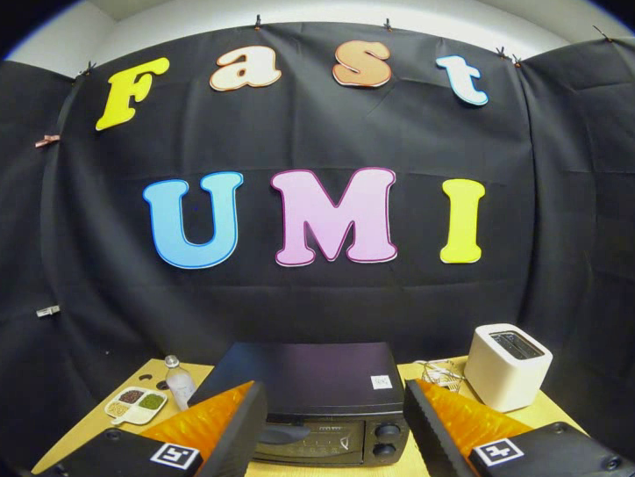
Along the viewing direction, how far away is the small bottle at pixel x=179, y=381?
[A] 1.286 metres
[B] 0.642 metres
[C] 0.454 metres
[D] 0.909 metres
C
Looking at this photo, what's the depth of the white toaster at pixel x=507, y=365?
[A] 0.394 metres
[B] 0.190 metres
A
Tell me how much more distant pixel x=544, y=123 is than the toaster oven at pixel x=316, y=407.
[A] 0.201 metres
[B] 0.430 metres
B
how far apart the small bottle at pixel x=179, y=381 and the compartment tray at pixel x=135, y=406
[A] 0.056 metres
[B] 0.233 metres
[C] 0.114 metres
B
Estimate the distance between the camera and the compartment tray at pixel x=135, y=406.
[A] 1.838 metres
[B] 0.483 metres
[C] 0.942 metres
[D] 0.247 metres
B
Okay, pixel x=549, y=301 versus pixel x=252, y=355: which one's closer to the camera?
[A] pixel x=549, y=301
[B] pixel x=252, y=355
B
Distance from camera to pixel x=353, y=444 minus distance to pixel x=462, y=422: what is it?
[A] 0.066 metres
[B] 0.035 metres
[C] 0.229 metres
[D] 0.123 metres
C
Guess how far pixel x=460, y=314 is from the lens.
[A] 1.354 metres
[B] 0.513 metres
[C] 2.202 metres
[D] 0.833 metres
D
